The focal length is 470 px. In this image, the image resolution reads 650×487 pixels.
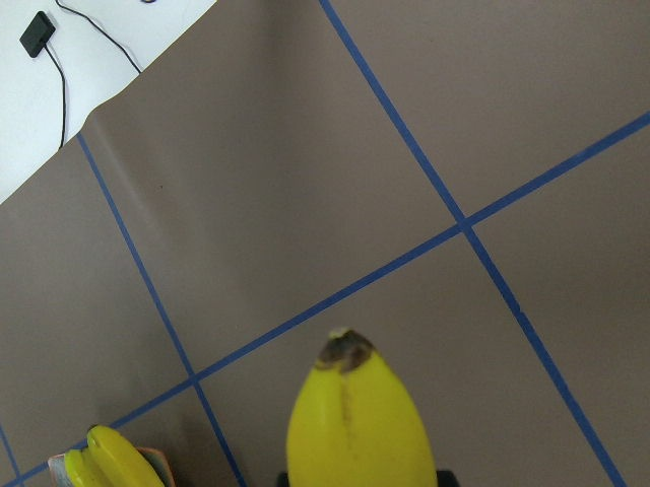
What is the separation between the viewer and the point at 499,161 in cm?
47.6

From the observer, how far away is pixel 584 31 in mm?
445

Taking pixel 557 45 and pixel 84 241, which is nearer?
pixel 557 45

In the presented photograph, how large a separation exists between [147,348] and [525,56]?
587 millimetres

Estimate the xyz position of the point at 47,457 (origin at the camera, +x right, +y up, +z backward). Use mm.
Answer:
(-437, -339, -732)

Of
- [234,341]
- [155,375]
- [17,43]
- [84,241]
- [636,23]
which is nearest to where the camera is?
[636,23]

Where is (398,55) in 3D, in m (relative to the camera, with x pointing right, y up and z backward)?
(0.080, 0.204, -0.511)

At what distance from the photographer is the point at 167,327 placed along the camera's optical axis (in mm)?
638

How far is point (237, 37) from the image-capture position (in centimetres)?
58.6

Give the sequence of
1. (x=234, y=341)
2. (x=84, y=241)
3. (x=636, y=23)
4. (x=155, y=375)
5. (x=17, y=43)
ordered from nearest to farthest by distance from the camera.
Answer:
(x=636, y=23) < (x=234, y=341) < (x=155, y=375) < (x=84, y=241) < (x=17, y=43)

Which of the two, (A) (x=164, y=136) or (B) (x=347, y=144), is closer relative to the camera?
(B) (x=347, y=144)

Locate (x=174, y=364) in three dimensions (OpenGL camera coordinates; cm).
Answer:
(-20.5, -16.7, -63.5)

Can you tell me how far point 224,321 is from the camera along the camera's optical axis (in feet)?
1.980

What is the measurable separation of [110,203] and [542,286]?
0.571 meters

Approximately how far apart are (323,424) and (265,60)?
52.9cm

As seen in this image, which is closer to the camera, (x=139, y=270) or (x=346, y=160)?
(x=346, y=160)

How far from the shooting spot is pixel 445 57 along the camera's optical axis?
19.42 inches

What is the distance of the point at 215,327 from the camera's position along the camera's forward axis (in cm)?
60.9

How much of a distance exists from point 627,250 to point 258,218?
1.293 feet

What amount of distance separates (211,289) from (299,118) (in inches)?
9.67

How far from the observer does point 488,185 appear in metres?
0.481

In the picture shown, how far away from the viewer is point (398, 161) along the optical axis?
20.24 inches

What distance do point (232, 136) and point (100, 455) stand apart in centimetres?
42.2
